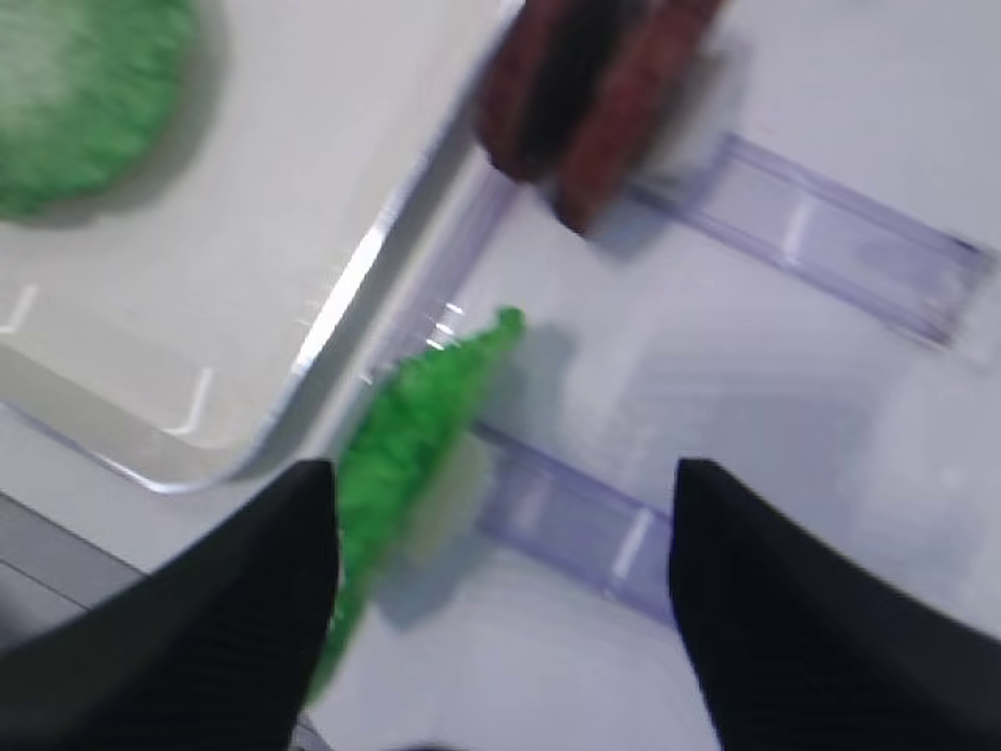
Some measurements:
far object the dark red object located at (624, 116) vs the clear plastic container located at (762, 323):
The clear plastic container.
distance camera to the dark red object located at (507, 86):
17.9 cm.
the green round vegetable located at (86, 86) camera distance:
26.0 cm.
